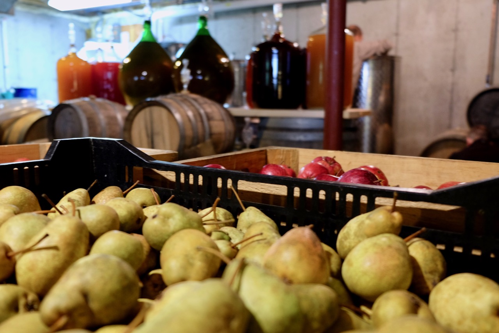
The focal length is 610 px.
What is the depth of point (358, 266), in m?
0.86
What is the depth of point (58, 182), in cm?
110.0
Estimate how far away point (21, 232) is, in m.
0.89
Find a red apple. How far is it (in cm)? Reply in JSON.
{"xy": [359, 177], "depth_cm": 108.5}
